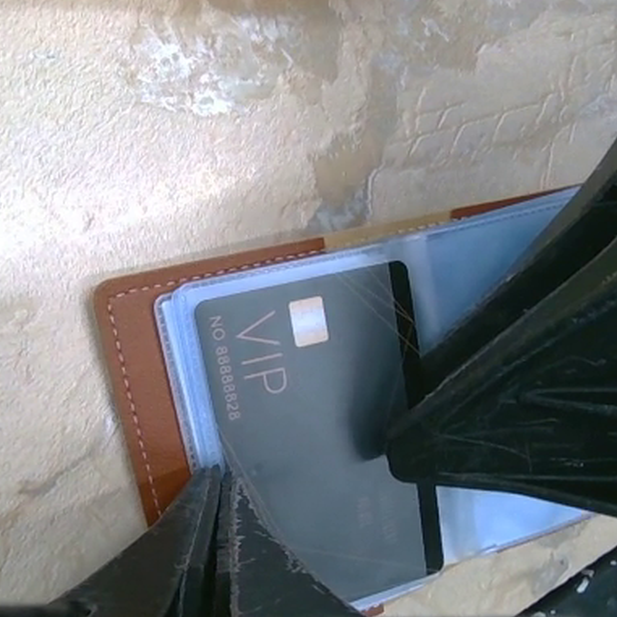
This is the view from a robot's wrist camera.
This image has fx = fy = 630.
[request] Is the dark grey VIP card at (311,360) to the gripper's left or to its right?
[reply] Easy: right.
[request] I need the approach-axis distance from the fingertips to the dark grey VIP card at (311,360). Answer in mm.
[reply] 25 millimeters.
